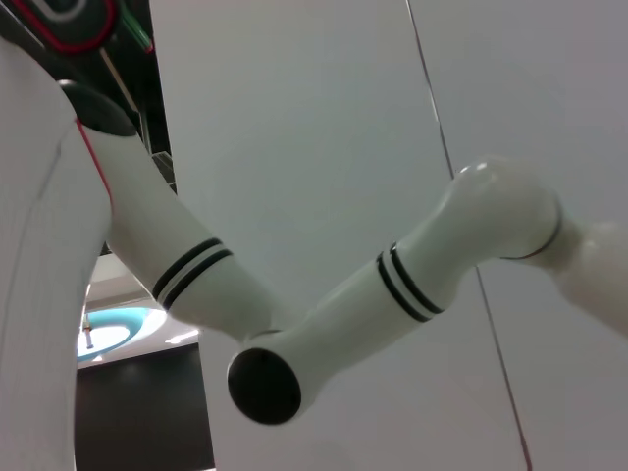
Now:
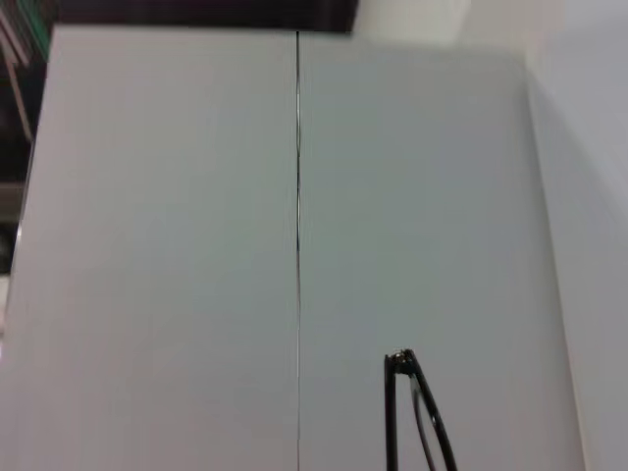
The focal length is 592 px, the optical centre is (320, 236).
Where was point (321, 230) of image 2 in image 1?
[451, 52]
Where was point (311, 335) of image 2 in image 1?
[467, 158]
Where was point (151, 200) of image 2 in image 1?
[278, 71]
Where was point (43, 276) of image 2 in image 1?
[204, 164]
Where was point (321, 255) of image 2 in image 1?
[458, 78]
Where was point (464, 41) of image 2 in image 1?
out of view
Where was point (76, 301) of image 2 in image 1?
[238, 180]
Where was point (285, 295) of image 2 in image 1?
[430, 127]
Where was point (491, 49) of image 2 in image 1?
out of view
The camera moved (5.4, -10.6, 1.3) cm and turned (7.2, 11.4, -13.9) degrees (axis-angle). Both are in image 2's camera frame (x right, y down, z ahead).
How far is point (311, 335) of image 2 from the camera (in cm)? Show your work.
Match in image 1: (467, 158)
Lens distortion: small
With the camera's turn undone = (467, 158) rotated by (-7.2, -11.4, 13.9) degrees = (352, 256)
Disparity in y = 256 - 335 = -79 px
Pixels from centre = 256 - 236 = 20 px
Depth = (focal length * move down - pixels from centre * move ahead) / disparity = (592 * (-10.6) - 20 * 1.3) / (-79) = (-6275.2 - 26) / (-79) = -6301.2 / (-79) = 79.8 cm
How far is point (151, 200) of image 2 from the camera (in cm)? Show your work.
Match in image 1: (278, 71)
Lens distortion: small
With the camera's turn undone = (278, 71) rotated by (-7.2, -11.4, 13.9) degrees = (193, 126)
Disparity in y = 126 - 200 = -74 px
Pixels from centre = 126 - 236 = -110 px
Depth = (focal length * move down - pixels from centre * move ahead) / disparity = (592 * (-10.6) - (-110) * 1.3) / (-74) = (-6275.2 - (-143)) / (-74) = -6132.2 / (-74) = 82.9 cm
